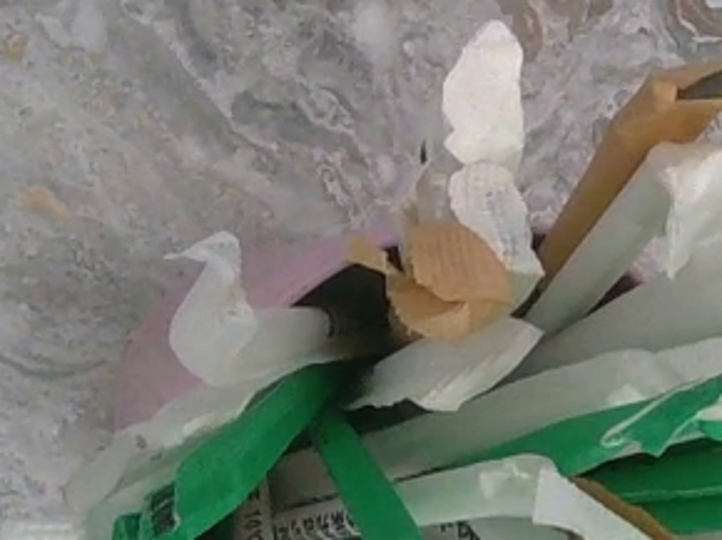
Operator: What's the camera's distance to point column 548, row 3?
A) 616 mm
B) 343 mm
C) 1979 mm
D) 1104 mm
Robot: B
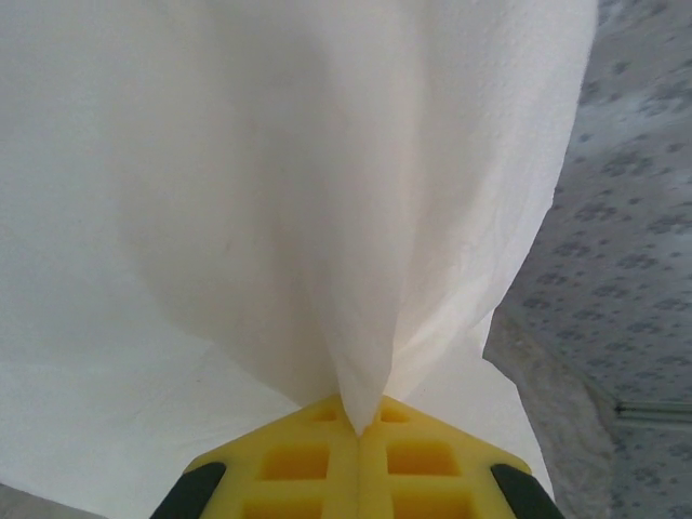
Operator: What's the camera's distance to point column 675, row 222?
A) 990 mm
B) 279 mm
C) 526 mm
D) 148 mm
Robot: C
